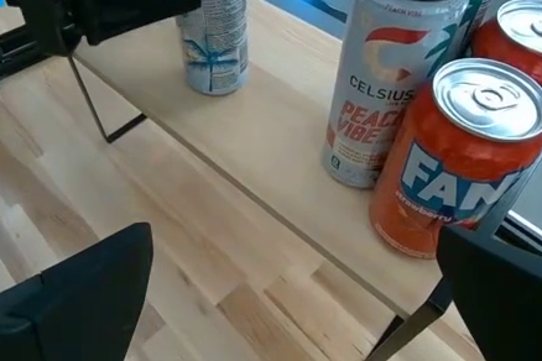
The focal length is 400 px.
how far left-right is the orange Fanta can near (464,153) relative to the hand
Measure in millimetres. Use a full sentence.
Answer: With respect to the gripper tips, the lateral displacement of the orange Fanta can near (464,153) is 79 millimetres to the right.
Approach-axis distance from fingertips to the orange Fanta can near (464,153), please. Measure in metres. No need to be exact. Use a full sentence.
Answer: Counting only the direction the gripper points, the orange Fanta can near (464,153) is ahead of the jaw tips by 0.08 metres.
